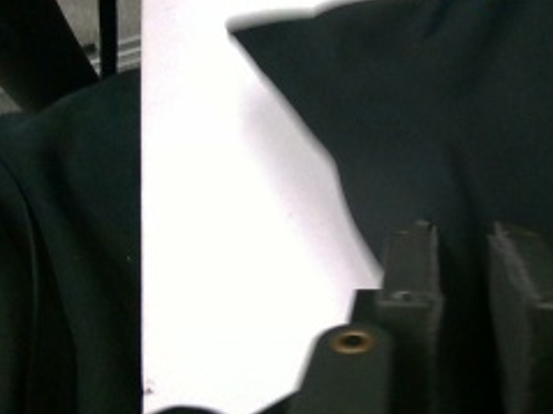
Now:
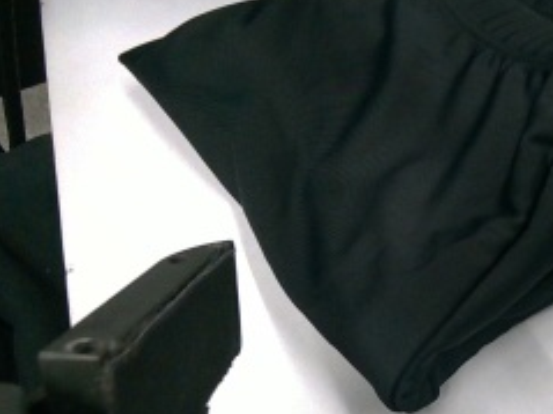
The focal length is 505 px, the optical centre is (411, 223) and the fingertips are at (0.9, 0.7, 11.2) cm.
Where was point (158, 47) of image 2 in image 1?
[291, 32]
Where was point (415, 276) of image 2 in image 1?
out of view
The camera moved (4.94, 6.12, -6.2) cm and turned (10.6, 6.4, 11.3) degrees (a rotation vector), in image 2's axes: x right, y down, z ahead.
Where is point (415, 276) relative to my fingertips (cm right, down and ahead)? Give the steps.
Same point in image 1: out of view, so can't triangulate
Depth ≈ 12.9 cm
Right of the camera = (x - centre x) · depth / focal length = (415 - 411) · 12.9 / 505 = 0.1 cm
Down from the camera = (y - centre y) · depth / focal length = (276 - 223) · 12.9 / 505 = 1.4 cm
Offset = (right, down, depth) - fingertips = (0.1, 1.4, 12.9) - (0.9, 0.7, 11.2) = (-0.8, 0.7, 1.7) cm
Between the fingers? maybe
